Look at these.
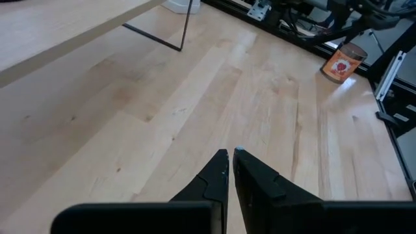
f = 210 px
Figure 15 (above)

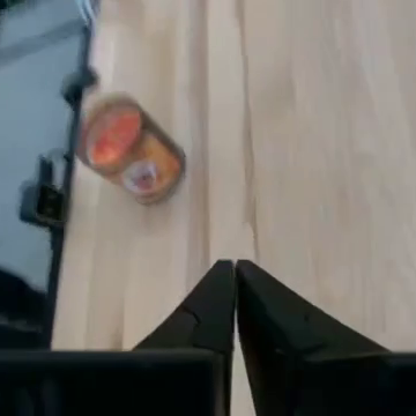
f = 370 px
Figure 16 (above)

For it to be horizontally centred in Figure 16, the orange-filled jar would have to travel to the right.
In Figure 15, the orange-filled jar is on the right.
